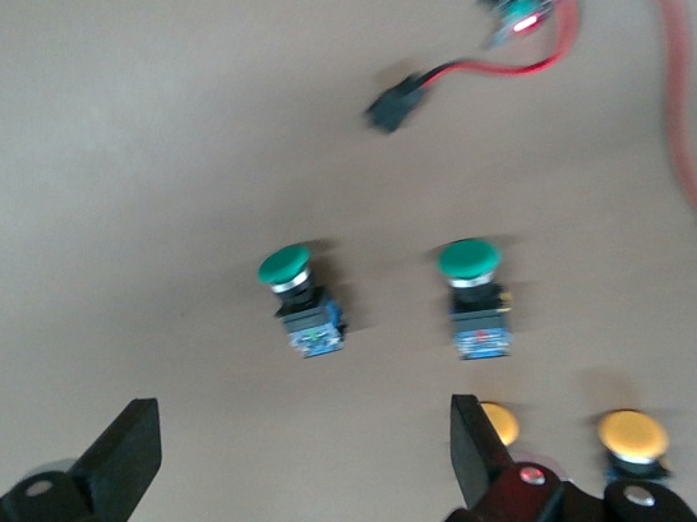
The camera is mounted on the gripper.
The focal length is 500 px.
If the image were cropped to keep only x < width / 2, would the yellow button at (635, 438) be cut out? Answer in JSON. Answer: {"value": "yes"}
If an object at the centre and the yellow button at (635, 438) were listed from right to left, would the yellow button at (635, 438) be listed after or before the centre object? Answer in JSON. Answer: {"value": "before"}
